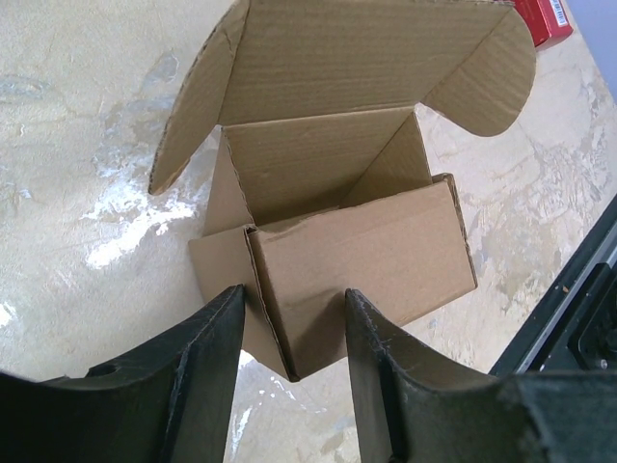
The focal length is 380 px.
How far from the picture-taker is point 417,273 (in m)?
0.17

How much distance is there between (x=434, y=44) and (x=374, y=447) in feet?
0.45

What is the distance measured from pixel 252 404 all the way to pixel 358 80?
19.1 cm

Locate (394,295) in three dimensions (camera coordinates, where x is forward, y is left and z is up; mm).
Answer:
(161, -34, -26)

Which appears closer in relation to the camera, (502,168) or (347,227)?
(347,227)

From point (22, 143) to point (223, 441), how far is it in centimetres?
18.6

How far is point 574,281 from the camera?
1.333ft

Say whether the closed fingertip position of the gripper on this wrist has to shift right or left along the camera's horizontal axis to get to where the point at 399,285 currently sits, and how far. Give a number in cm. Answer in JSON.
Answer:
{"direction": "right", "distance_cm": 4.5}

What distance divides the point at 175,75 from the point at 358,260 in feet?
0.58

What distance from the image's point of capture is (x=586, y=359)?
1.224ft

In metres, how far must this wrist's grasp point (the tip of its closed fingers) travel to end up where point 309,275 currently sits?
0.01

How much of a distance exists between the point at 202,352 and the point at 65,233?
0.15m

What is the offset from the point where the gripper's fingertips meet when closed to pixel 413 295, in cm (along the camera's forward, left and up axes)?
(1.8, -5.2, -0.3)

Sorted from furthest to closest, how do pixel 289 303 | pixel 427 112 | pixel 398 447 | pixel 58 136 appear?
pixel 427 112 > pixel 58 136 > pixel 289 303 > pixel 398 447

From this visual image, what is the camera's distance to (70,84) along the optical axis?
8.25 inches

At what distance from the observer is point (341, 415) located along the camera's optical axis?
25.3cm

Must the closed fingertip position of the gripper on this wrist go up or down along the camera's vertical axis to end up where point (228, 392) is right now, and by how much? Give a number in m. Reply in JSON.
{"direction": "down", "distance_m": 0.026}

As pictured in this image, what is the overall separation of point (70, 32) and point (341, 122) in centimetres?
17.2

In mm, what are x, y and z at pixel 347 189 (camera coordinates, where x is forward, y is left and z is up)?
(243, -21, 29)

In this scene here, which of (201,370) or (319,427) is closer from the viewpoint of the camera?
(201,370)

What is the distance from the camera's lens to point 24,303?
0.605 feet

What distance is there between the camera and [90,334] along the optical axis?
0.640 feet

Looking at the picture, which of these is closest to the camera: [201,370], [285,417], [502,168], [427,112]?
[201,370]

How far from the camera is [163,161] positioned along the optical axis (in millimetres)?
111

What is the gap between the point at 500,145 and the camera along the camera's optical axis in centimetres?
38.1

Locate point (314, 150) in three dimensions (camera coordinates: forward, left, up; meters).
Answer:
(0.183, 0.000, 0.041)
